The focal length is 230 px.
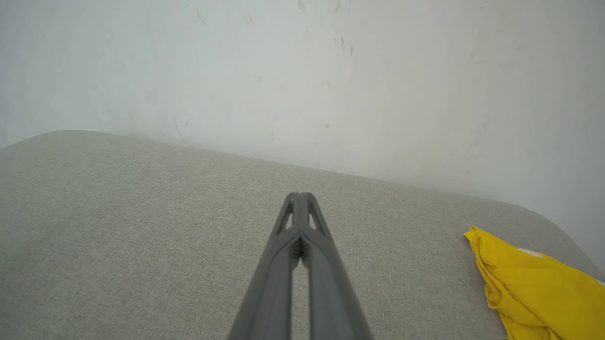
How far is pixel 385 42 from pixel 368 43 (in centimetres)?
2.8

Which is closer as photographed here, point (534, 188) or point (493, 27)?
point (493, 27)

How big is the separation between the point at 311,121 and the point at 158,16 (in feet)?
1.245

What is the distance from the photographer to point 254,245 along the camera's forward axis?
26.4cm

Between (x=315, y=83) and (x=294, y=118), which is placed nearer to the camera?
(x=315, y=83)

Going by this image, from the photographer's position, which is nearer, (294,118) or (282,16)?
(282,16)

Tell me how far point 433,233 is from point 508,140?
0.967 feet

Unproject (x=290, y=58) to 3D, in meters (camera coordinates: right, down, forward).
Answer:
(-0.020, -0.216, 0.451)

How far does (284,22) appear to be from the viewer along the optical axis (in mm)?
418

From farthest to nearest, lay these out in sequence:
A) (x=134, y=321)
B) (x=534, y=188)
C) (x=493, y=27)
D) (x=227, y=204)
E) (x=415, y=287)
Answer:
(x=534, y=188) > (x=493, y=27) > (x=227, y=204) > (x=415, y=287) > (x=134, y=321)

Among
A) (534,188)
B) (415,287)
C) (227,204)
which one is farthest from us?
(534,188)

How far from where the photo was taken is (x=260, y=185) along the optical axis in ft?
1.205

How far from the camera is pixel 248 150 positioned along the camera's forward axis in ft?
1.963

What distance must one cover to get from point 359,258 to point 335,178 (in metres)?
0.175

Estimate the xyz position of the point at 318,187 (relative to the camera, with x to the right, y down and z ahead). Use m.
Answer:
(0.028, 0.029, 0.380)

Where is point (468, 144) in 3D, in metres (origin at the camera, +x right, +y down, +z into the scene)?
(0.338, -0.051, 0.463)

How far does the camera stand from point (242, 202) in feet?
1.068

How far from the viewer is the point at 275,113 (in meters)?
0.523

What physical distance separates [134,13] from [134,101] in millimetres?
212

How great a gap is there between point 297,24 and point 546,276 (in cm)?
49.1

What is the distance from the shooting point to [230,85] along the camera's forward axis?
1.676 ft

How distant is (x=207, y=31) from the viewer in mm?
457

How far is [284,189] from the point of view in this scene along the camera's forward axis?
1.193 ft
